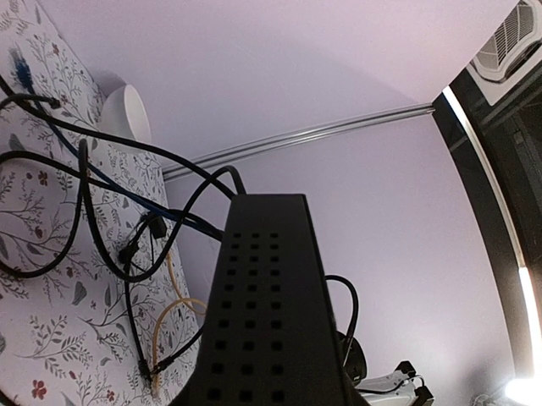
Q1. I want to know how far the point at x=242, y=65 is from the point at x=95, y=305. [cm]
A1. Close to 46.8 cm.

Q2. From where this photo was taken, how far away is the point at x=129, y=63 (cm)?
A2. Estimated at 40.6 cm.

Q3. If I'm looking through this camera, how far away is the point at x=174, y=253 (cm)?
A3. It's roughly 67.6 cm from the lens.

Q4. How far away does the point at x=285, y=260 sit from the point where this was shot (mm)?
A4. 75 mm.

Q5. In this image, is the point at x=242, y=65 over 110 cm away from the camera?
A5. No.

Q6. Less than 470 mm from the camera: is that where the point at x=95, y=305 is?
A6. Yes.

